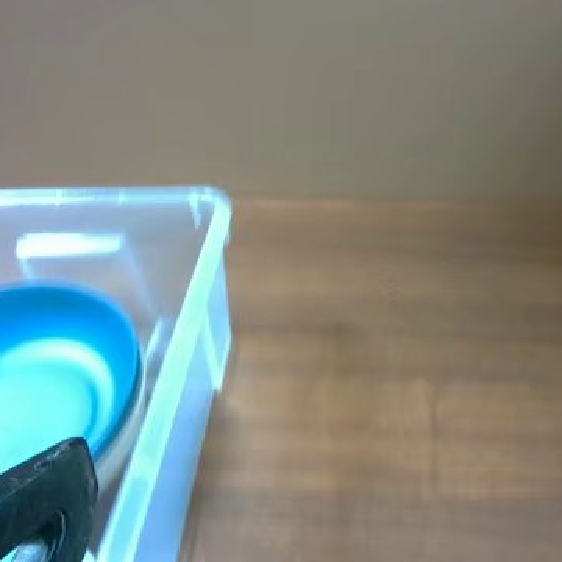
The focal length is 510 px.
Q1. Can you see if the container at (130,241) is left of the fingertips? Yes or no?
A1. yes

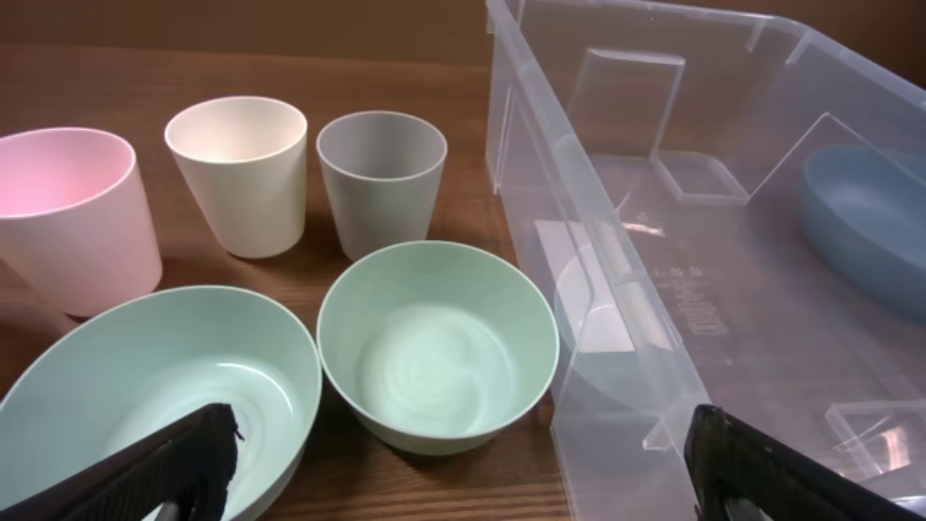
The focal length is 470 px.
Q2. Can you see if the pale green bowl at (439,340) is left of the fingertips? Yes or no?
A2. yes

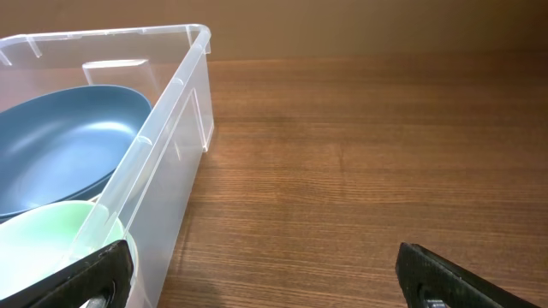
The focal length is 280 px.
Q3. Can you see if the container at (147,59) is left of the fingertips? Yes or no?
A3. yes

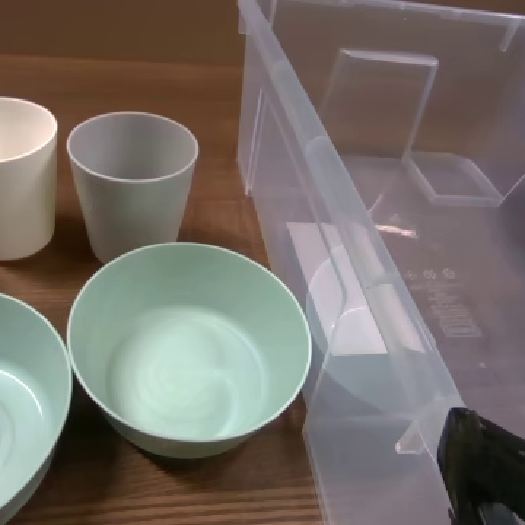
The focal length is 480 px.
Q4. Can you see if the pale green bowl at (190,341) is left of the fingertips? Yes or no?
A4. yes

